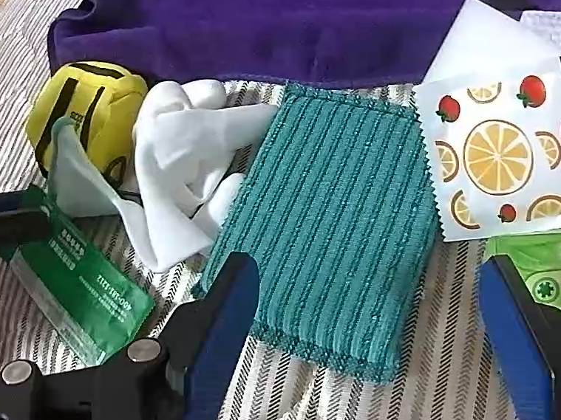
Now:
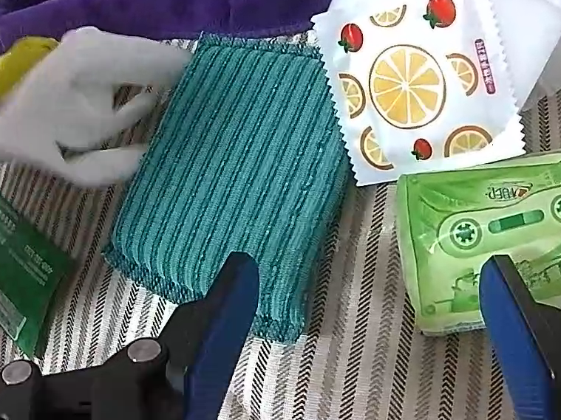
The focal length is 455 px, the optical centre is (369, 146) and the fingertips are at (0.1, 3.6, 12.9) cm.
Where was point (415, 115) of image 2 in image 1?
[504, 183]
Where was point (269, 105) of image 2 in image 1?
[362, 161]
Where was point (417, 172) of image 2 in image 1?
[503, 233]
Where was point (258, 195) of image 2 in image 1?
[356, 248]
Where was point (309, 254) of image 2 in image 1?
[405, 304]
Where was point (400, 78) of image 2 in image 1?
[493, 150]
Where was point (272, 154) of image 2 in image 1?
[368, 209]
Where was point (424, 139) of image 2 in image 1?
[510, 205]
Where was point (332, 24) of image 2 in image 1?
[431, 94]
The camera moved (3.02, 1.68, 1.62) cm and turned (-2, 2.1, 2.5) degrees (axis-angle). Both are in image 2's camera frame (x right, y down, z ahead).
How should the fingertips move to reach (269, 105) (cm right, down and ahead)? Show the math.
Match in image 1: (362, 161)
Lens distortion: small
Without the rotation = (362, 161) rotated by (2, -2.1, -2.5) degrees = (346, 146)
Shift in x = 346 − 269 = 77 px
Pixels from centre = 346 − 369 = -23 px
Depth = (focal length × move right − pixels from centre × move ahead) / shift = (455 × 3.02 − (-23) × 1.62) / 77 = (1374.1 − (-37.26)) / 77 = 1411.36 / 77 = 18.3 cm
Right of the camera = (x − centre x) × depth / focal length = (269 − 369) × 18.3 / 455 = -4.0 cm
Down from the camera = (y − centre y) × depth / focal length = (105 − 146) × 18.3 / 455 = -1.6 cm
Offset = (right, down, depth) − fingertips = (-4.0, -1.6, 18.3) − (0.1, 3.6, 12.9) = (-4.1, -5.2, 5.4) cm
Between the fingers? no
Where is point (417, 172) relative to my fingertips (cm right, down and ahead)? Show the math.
Match in image 1: (503, 233)
Lens distortion: small
Without the rotation = (503, 233) rotated by (2, -2.1, -2.5) degrees = (488, 210)
Shift in x = 488 − 417 = 71 px
Pixels from centre = 488 − 369 = 119 px
Depth = (focal length × move right − pixels from centre × move ahead) / shift = (455 × 3.02 − 119 × 1.62) / 71 = (1374.1 − 192.78) / 71 = 1181.32 / 71 = 16.6 cm
Right of the camera = (x − centre x) × depth / focal length = (417 − 369) × 16.6 / 455 = 1.8 cm
Down from the camera = (y − centre y) × depth / focal length = (172 − 146) × 16.6 / 455 = 0.9 cm
Offset = (right, down, depth) − fingertips = (1.8, 0.9, 16.6) − (0.1, 3.6, 12.9) = (1.7, -2.7, 3.7) cm
Between the fingers? no
